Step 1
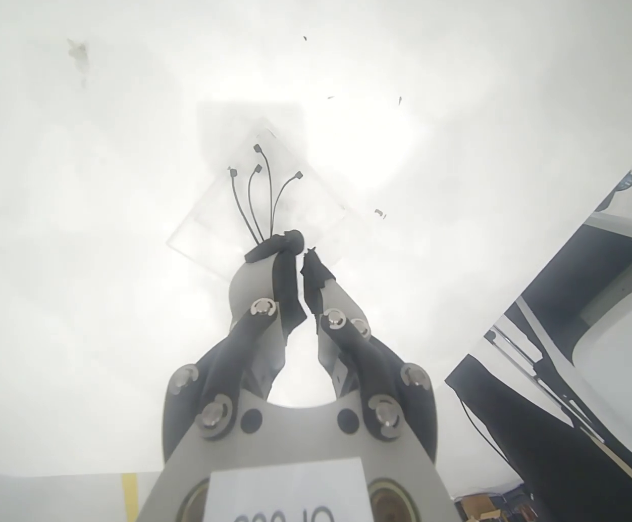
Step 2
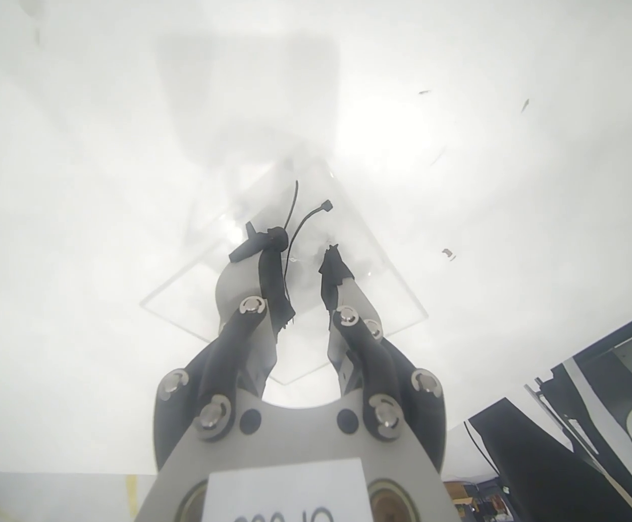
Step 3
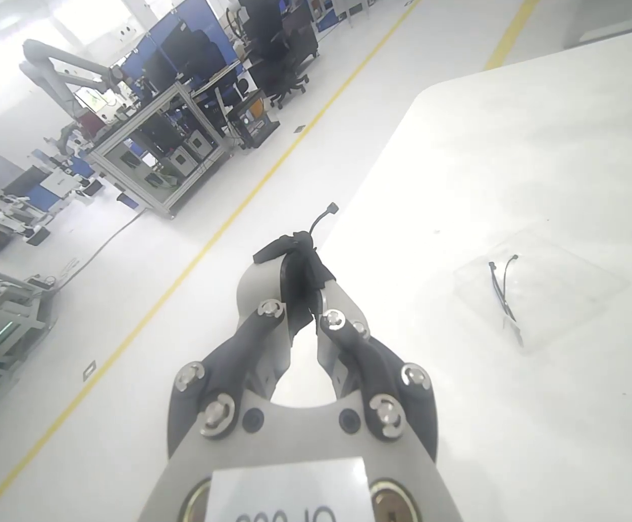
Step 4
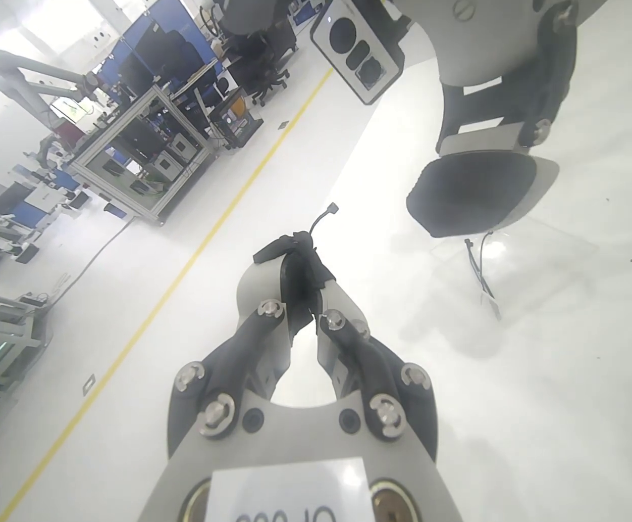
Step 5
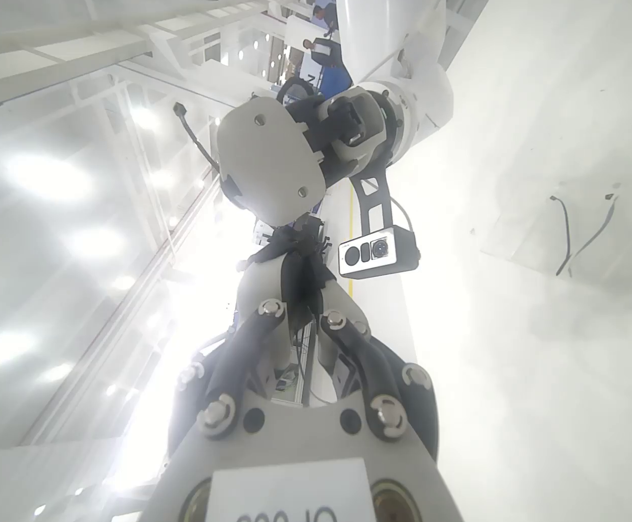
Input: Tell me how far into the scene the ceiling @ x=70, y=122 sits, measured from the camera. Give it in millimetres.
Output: about 3120 millimetres
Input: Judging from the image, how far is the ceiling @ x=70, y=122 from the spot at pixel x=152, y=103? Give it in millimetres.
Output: about 1684 millimetres
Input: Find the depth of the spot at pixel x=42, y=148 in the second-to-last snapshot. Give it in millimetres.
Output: about 2864 millimetres
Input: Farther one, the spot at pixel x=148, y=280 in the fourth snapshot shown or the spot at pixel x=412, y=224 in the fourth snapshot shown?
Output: the spot at pixel x=148, y=280 in the fourth snapshot shown
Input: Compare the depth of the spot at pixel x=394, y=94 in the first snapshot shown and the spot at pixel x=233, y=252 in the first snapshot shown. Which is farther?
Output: the spot at pixel x=233, y=252 in the first snapshot shown
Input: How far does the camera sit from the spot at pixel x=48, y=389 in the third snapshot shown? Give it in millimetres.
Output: about 1809 millimetres
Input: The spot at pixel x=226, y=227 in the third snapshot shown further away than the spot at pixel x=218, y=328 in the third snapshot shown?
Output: yep
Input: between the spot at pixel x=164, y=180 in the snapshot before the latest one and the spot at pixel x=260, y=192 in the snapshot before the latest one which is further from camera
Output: the spot at pixel x=164, y=180 in the snapshot before the latest one
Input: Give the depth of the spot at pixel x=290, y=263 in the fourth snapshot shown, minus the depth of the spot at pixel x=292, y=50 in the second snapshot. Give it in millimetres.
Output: 32 millimetres
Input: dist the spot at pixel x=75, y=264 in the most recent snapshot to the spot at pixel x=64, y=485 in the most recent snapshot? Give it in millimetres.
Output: about 4142 millimetres
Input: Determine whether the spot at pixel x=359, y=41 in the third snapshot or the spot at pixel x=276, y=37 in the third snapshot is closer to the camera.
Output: the spot at pixel x=276, y=37 in the third snapshot
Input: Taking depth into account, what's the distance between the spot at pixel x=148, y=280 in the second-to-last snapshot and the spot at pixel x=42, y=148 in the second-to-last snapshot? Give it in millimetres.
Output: about 2798 millimetres
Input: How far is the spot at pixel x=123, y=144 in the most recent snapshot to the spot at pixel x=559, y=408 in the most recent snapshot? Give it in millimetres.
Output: about 5757 millimetres
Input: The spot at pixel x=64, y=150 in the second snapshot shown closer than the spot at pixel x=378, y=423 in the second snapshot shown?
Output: nope
